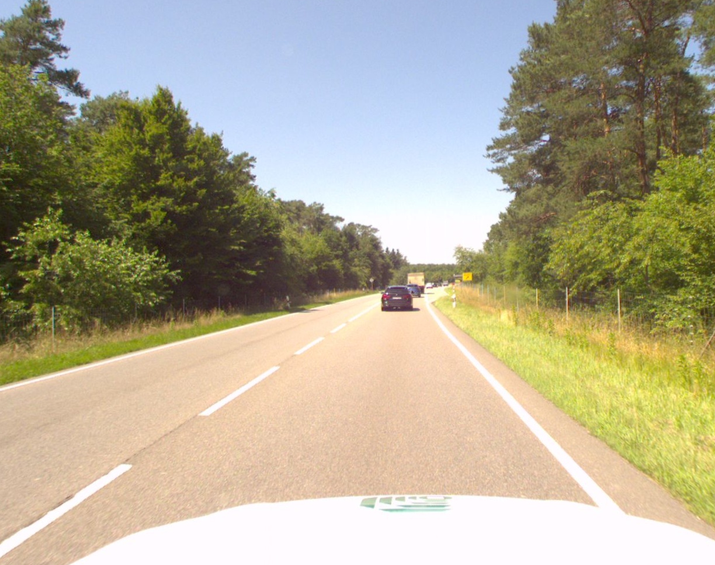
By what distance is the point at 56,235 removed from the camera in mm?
20740

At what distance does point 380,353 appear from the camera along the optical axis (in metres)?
12.7

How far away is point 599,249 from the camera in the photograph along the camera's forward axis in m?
18.7

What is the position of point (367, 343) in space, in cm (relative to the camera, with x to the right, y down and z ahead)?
(31, 160, 1488)

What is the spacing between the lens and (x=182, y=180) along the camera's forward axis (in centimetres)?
2960

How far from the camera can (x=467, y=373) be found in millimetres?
9558

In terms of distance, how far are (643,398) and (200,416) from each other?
17.3ft

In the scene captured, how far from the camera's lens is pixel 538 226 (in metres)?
34.1

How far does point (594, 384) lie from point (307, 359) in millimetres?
5949

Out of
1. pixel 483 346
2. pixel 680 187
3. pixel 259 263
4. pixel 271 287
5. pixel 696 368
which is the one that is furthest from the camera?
pixel 271 287

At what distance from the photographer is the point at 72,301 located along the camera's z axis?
21205 millimetres

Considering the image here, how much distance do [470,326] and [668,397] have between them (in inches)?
482

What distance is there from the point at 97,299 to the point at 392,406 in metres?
17.8

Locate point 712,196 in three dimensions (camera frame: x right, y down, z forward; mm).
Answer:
(11117, -2641, 16882)

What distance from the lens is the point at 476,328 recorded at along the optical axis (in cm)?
1808

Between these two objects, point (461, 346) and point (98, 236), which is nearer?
point (461, 346)

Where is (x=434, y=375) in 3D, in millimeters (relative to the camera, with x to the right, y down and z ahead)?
(1321, 1545, 9387)

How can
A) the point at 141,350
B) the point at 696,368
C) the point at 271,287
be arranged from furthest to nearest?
the point at 271,287 > the point at 141,350 > the point at 696,368

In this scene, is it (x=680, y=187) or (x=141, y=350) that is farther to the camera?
(x=680, y=187)

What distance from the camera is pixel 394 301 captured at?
104 feet

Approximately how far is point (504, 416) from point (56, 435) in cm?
483

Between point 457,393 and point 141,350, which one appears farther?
point 141,350

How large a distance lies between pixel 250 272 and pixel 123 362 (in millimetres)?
27163
